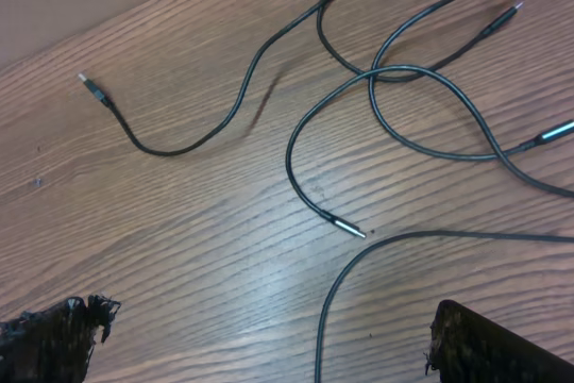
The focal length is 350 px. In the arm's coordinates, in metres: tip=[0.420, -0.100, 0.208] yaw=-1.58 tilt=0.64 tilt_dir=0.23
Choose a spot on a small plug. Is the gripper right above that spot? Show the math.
Small plug: pixel (94, 88)
Spot straight below the gripper: (309, 275)
Offset right in the picture ≈ -0.232 m
Offset up in the picture ≈ 0.193 m
Picture right, in the arm's axes = (cos(yaw), sin(yaw)) = (cos(-1.58), sin(-1.58)) = (-0.009, -1.000)
Picture up, in the arm's axes = (-sin(yaw), cos(yaw)) = (1.000, -0.009)
Move = offset right × picture right + offset up × picture up = -0.232 × (-0.009, -1.000) + 0.193 × (1.000, -0.009) = (0.195, 0.230) m
Target = tip + move = (0.420, -0.100) + (0.195, 0.230) = (0.615, 0.130) m
Length of the move = √(0.195² + 0.230²) = 0.302 m
Lined up (within 0.02 m)? 0.302 ≥ 0.02, so no
